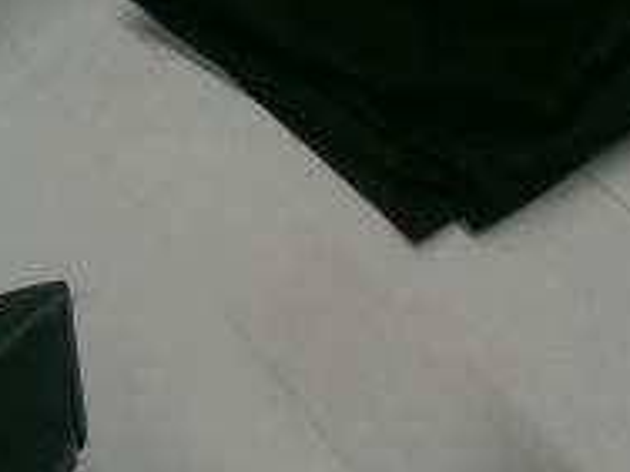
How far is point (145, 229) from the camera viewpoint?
20.0 centimetres

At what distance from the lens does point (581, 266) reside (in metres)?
0.168

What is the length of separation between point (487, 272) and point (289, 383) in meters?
0.054

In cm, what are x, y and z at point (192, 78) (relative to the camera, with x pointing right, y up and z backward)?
(-3.7, 4.8, -22.7)

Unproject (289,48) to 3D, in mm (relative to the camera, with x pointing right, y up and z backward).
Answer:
(-7, 52, -204)

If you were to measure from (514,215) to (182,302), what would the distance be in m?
0.086

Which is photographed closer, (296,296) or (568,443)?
(568,443)

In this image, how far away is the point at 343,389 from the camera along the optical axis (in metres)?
0.164

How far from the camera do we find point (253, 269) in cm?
18.6

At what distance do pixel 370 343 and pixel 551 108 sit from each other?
0.070 meters

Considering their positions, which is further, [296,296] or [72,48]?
[72,48]

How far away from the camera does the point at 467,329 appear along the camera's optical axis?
16.6 cm

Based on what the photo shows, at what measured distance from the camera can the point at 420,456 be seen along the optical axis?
0.153m

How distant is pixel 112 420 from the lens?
17.2cm

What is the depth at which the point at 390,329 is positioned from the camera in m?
0.170

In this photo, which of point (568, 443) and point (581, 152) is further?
point (581, 152)

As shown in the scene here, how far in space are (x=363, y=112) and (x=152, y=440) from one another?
0.322 feet

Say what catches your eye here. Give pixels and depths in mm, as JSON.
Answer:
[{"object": "cloth", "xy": [447, 25], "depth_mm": 193}]
